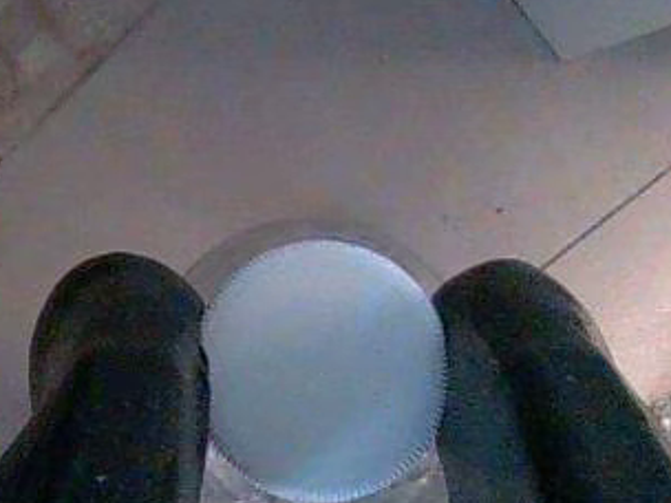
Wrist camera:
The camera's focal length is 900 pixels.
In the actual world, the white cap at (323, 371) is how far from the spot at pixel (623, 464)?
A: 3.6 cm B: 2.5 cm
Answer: A
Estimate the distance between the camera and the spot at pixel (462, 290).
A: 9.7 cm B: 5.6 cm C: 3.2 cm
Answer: A
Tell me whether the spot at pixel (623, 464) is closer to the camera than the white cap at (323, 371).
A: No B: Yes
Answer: B
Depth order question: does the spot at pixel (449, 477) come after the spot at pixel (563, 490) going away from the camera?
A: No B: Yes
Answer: B
